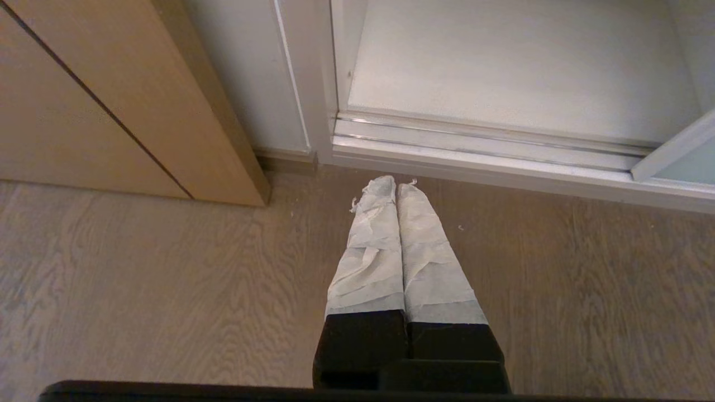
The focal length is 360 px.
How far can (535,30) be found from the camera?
3.008 feet

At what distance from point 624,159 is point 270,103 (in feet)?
2.435

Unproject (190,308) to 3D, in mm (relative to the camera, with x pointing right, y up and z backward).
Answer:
(-331, -201, -706)

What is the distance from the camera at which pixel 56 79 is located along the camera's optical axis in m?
0.449

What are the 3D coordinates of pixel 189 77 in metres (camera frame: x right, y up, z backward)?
(-0.199, 0.151, -0.422)

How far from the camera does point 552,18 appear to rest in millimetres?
936

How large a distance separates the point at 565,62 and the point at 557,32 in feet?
0.344

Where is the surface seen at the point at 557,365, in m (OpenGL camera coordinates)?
(0.370, -0.299, -0.670)

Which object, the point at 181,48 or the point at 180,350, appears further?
the point at 180,350

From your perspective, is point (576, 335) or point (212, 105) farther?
point (576, 335)

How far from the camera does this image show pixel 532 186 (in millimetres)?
807

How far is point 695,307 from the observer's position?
0.717 meters

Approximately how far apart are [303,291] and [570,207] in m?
0.611

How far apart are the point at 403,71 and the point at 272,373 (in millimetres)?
708

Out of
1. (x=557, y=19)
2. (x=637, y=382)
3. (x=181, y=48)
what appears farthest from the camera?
(x=557, y=19)

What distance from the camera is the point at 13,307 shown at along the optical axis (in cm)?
71.0

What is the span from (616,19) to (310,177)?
0.899 m

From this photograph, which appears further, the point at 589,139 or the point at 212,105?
the point at 589,139

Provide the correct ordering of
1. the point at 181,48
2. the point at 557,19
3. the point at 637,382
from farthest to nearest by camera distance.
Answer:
the point at 557,19
the point at 637,382
the point at 181,48

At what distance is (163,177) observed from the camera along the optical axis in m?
0.685

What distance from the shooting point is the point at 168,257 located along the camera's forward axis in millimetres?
746

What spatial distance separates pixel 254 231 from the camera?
0.769 metres

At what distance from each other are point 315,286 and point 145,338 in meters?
0.337
